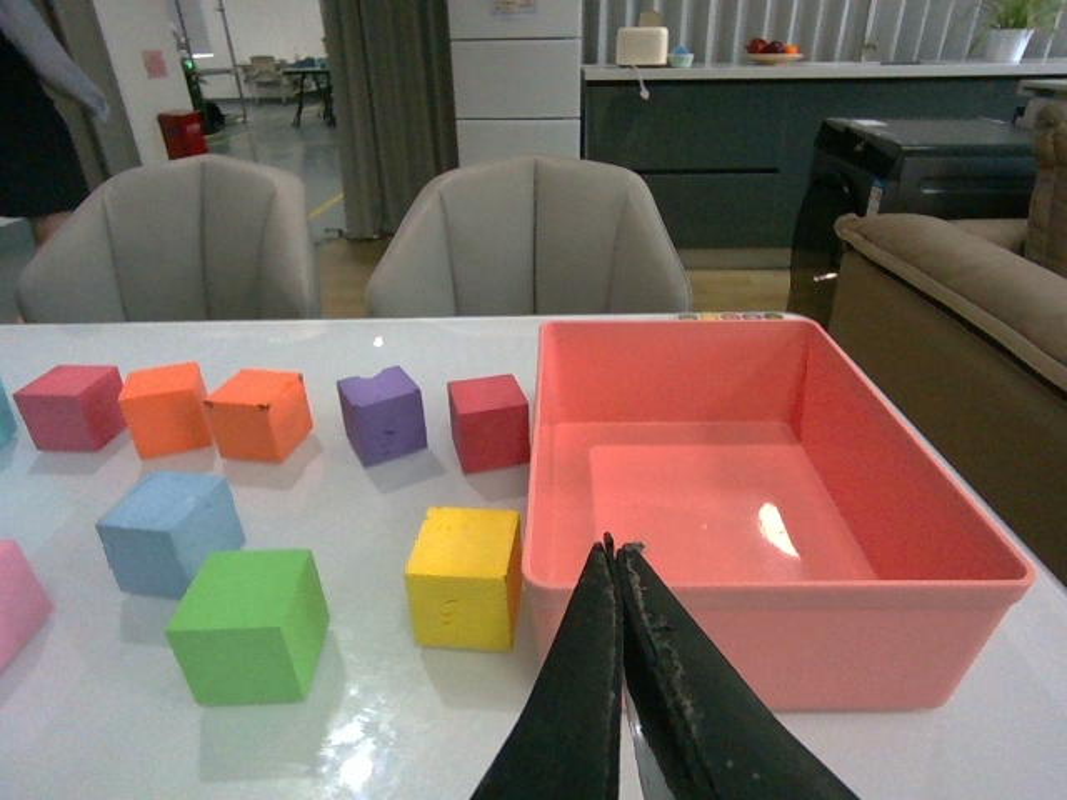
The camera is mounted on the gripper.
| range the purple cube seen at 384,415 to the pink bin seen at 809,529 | 35.3 centimetres |
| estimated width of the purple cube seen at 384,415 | 6.8 centimetres |
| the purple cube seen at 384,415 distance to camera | 56.9 centimetres |
